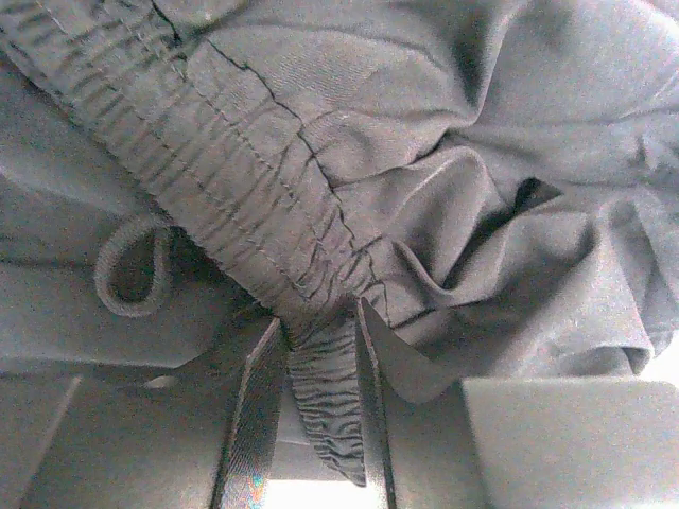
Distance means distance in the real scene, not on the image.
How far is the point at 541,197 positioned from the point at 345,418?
0.12 m

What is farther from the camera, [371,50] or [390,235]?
[390,235]

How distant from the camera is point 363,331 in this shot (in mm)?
112

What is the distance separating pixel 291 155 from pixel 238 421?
0.08 metres

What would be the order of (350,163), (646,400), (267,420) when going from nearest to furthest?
1. (646,400)
2. (267,420)
3. (350,163)

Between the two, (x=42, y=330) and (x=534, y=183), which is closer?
(x=42, y=330)

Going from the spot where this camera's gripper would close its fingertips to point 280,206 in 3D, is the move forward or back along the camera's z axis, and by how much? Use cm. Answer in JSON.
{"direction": "back", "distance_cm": 2.7}

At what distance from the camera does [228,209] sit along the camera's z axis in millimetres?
114

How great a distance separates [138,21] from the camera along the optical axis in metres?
0.10

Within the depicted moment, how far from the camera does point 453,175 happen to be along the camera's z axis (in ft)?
0.48

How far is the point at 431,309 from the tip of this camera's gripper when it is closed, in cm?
4.6

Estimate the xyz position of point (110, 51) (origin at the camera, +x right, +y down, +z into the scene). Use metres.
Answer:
(-0.055, -0.050, 0.099)

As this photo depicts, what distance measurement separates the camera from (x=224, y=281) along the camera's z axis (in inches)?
5.35

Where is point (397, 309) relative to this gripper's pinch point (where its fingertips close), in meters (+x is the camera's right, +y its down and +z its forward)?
(0.028, 0.001, 0.005)

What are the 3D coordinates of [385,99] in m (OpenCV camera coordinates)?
(0.015, -0.052, 0.132)

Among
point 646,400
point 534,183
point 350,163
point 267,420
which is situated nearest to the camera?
point 646,400

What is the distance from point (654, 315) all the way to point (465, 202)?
129 mm

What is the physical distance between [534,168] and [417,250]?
0.06 m

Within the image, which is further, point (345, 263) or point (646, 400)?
point (345, 263)

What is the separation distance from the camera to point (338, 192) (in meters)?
0.14

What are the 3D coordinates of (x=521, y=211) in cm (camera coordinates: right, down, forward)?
(7.3, -2.0, 16.6)

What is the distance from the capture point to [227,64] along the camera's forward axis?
0.11 m

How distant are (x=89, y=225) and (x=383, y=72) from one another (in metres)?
0.10

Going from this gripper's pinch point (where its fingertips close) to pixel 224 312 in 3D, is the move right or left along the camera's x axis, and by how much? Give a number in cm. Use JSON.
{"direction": "left", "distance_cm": 3.2}

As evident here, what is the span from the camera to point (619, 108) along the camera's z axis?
0.15m

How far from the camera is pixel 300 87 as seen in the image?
0.399ft
